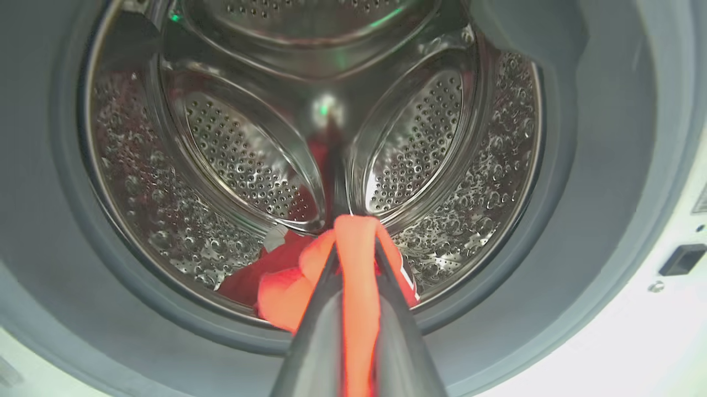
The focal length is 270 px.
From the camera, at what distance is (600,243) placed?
12.7 centimetres

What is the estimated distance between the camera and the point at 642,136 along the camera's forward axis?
103 mm

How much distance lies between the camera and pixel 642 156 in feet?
0.344

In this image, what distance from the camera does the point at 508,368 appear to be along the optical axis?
0.158 m

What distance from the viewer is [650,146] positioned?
0.101 meters

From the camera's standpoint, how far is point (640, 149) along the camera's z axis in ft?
0.343

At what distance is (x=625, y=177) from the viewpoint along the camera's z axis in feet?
0.370

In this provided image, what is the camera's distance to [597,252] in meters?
0.129
